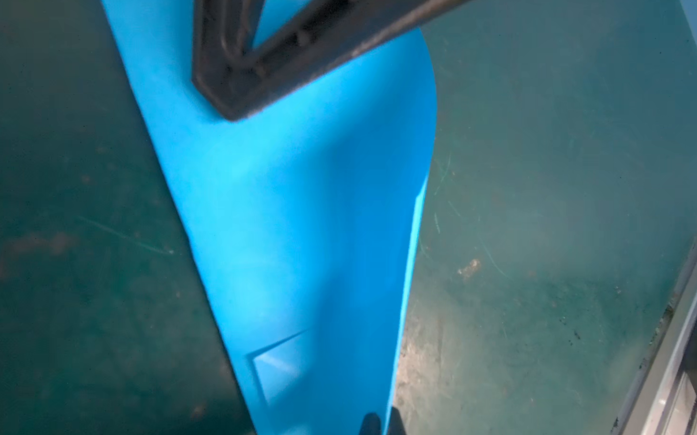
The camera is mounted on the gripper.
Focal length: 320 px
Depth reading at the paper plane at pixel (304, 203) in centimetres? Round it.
10 cm.

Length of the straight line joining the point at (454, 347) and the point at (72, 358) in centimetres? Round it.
12 cm.

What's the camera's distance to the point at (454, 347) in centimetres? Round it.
13 cm.

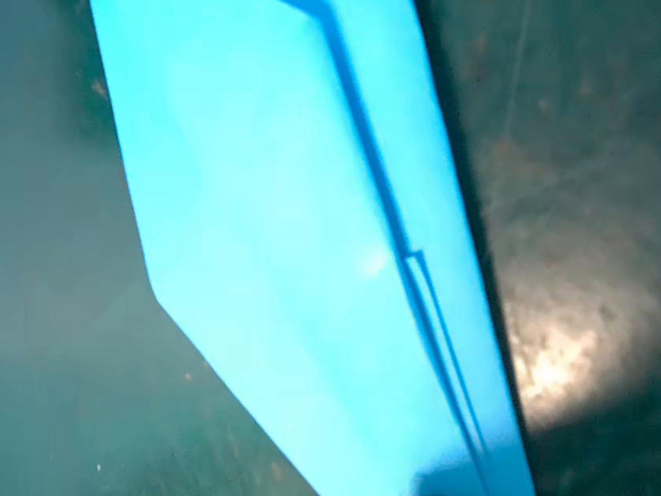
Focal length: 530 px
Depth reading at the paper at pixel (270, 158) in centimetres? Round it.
10 cm.

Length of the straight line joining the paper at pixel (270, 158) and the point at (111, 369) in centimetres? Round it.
12 cm.

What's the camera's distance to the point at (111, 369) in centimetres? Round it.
19 cm.

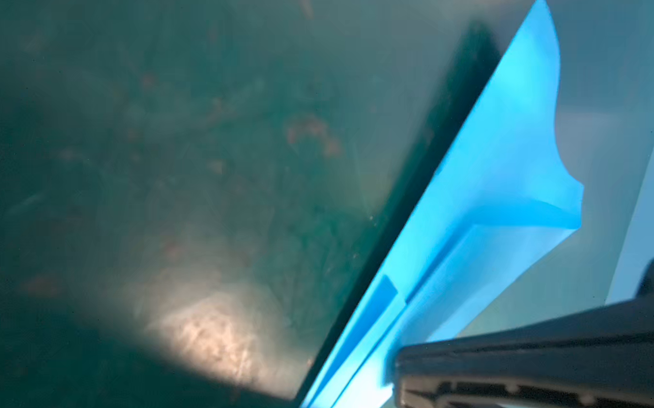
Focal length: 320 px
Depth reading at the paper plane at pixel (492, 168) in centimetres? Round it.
12 cm.

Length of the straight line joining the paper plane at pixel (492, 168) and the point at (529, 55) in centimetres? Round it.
3 cm.

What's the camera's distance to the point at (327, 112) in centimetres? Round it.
8 cm.

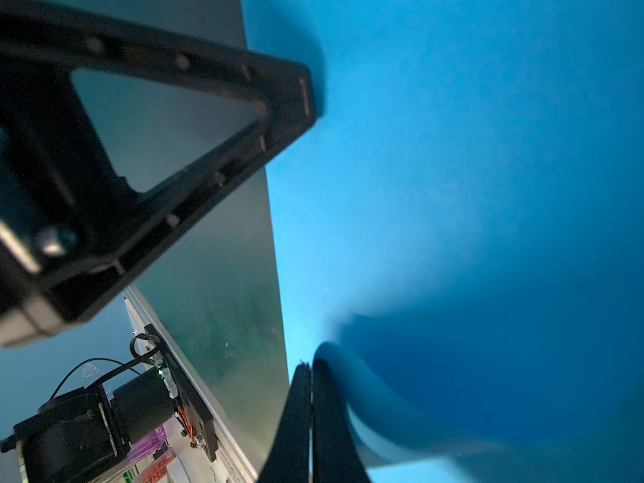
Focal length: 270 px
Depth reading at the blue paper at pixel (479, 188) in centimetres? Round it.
6 cm.

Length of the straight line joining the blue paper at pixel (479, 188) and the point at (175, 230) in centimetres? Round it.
7 cm.

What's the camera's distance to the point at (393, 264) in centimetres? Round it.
8 cm.

